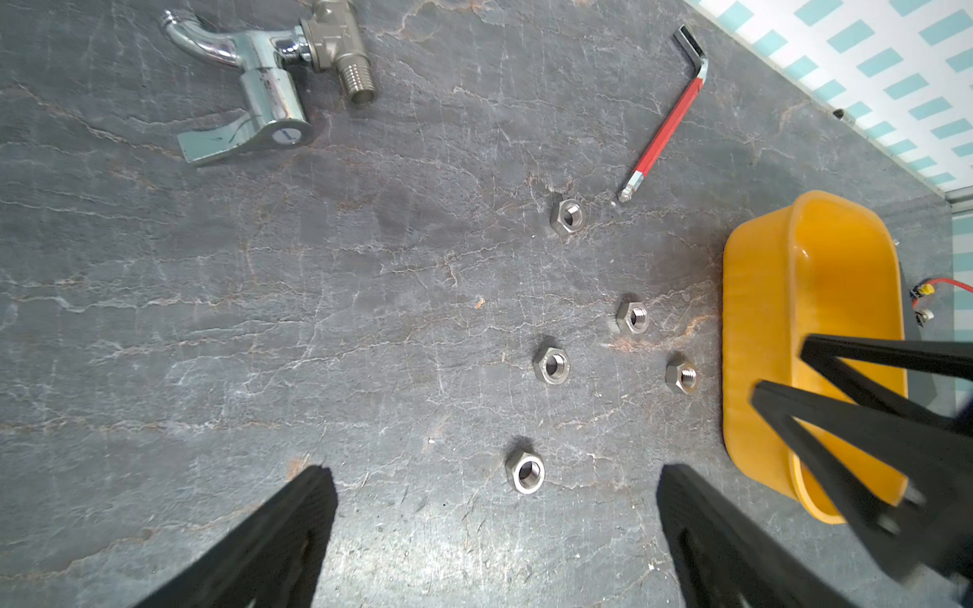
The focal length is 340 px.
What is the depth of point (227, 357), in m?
0.186
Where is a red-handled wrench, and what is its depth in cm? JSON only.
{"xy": [684, 36], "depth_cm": 32.8}
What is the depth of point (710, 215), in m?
0.330
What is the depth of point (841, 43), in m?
0.393
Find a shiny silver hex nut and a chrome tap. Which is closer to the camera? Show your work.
Shiny silver hex nut: pixel (525, 465), depth ≈ 23.8 cm
Chrome tap: pixel (322, 43), depth ≈ 19.6 cm
Comparison: 19.6 < 23.8
Closer to the camera: chrome tap
